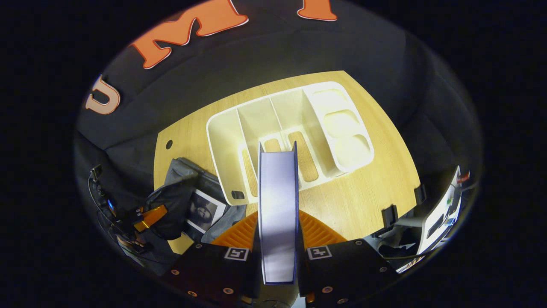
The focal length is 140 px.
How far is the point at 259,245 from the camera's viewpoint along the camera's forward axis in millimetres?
82

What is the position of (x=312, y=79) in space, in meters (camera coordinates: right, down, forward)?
(0.176, -0.403, 0.514)

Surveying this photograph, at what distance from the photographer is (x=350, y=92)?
0.462 m

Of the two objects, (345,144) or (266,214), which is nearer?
(266,214)

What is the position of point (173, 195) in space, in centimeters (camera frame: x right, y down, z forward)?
(-28.6, 12.3, 29.5)

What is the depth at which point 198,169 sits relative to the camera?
1.486 feet

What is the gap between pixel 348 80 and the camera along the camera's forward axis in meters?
0.485

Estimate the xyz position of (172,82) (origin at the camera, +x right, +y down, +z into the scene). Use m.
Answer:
(-0.391, -0.324, 0.332)

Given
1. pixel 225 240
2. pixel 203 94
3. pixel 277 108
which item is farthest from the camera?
pixel 203 94

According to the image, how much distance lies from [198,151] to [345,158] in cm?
52.6

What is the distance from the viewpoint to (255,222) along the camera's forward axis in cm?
11.8

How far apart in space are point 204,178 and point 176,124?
454mm

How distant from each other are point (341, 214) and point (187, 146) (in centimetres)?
67.2

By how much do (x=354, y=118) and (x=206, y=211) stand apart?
529 mm

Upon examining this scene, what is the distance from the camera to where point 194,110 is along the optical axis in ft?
1.901

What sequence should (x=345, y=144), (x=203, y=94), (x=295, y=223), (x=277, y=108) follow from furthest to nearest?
(x=203, y=94) → (x=277, y=108) → (x=345, y=144) → (x=295, y=223)

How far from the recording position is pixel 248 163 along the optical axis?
446 mm

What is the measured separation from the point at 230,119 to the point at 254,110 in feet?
0.221

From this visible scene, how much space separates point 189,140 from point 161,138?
286 millimetres

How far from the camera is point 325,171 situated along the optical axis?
34.5cm

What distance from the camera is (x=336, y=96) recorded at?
281 mm

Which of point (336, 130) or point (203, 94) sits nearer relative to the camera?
point (336, 130)

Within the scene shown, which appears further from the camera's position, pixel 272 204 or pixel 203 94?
pixel 203 94
